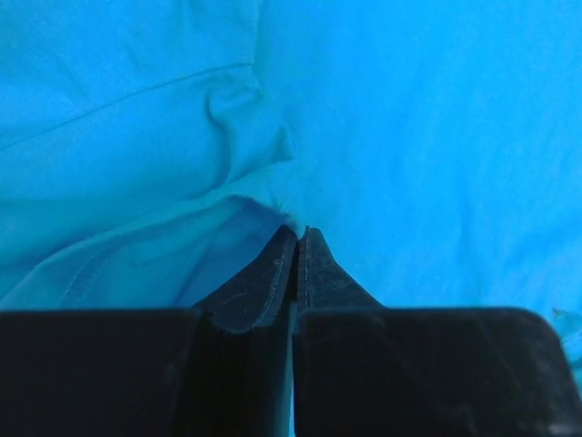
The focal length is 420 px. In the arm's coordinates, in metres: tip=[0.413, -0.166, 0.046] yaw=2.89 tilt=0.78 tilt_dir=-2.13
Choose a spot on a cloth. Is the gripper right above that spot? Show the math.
Cloth: pixel (427, 97)
Spot straight below the gripper: (300, 233)
Offset right in the picture ~ 0.067 m
Offset up in the picture ~ 0.050 m
Picture right, in the arm's axes = (cos(yaw), sin(yaw)) = (cos(2.89), sin(2.89)) = (-0.969, 0.249)
Picture up, in the arm's axes = (-sin(yaw), cos(yaw)) = (-0.249, -0.969)
Move = offset right * picture right + offset up * picture up = 0.067 * (-0.969, 0.249) + 0.050 * (-0.249, -0.969) = (-0.077, -0.032) m
Target = tip + move = (0.413, -0.166) + (-0.077, -0.032) = (0.336, -0.198) m
Distance to move = sqrt((-0.077)**2 + (-0.032)**2) = 0.083 m
Lined up (within 0.02 m)? 0.083 >= 0.02, so no
